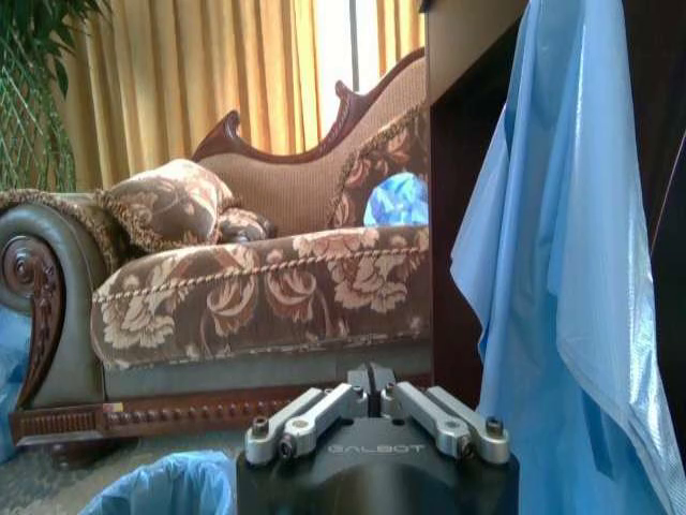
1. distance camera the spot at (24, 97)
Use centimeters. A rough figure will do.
I'd say 181 centimeters.
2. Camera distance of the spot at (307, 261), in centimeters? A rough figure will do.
Around 91 centimeters.
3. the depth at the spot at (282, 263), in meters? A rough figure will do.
That's 0.91 meters.
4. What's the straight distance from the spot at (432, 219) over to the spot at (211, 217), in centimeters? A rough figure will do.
I'd say 92 centimeters.
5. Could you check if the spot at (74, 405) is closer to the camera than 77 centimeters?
No
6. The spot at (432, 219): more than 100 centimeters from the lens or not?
No
